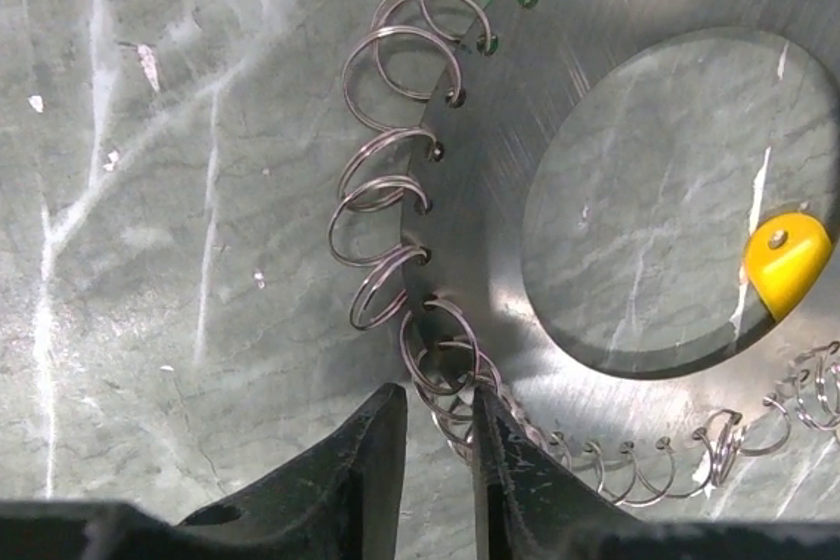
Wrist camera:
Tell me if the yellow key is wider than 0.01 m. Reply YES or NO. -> YES.
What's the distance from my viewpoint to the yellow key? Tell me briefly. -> That's 0.168 m.
